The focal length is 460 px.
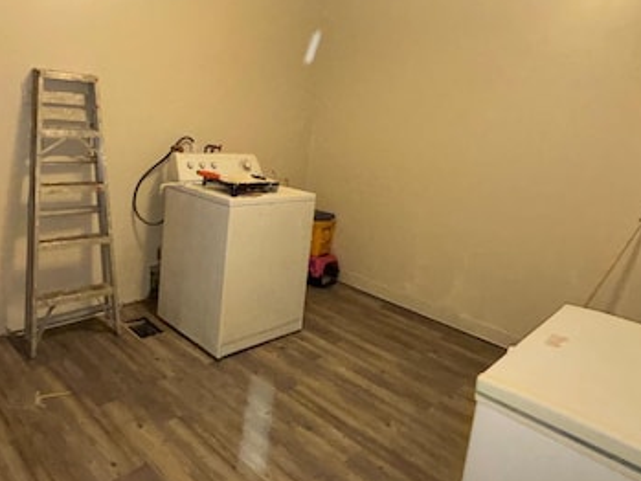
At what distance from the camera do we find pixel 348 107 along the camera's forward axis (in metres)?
3.61

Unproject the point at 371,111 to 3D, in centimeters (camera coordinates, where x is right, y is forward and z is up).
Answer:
(36, 349, 100)

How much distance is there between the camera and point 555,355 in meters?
1.20

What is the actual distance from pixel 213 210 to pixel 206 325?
65 cm

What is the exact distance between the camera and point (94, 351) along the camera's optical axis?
2.39 meters

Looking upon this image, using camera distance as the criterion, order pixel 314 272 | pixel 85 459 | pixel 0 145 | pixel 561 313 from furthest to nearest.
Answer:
pixel 314 272 → pixel 0 145 → pixel 85 459 → pixel 561 313

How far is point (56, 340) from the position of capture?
242cm

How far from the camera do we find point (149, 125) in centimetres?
273

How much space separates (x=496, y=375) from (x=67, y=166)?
2354 mm

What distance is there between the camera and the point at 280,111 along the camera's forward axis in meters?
3.57

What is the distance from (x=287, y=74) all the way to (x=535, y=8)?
1695 millimetres

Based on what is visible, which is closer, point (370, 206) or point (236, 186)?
point (236, 186)

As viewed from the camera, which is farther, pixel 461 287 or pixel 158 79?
pixel 461 287

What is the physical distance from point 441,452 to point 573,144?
1.80 metres

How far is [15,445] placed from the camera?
1.71 meters

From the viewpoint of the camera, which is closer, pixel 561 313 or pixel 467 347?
pixel 561 313

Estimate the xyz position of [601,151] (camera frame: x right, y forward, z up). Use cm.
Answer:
(147, 267, 50)

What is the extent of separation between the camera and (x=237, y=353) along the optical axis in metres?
2.59

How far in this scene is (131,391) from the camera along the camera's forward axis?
213 centimetres

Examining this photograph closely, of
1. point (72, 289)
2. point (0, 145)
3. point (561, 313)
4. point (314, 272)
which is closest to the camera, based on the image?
point (561, 313)

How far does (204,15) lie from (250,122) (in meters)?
0.83

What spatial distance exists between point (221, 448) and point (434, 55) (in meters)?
2.68

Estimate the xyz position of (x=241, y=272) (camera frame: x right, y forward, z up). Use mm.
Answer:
(-444, 2447, -158)
